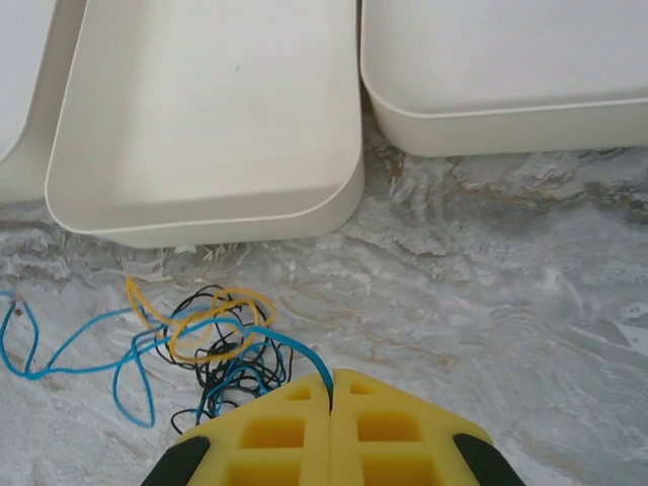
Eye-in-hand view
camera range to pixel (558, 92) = 32.3 cm
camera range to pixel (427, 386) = 28.3 cm
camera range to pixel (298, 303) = 32.1 cm
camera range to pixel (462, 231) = 31.0 cm
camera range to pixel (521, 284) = 29.0 cm
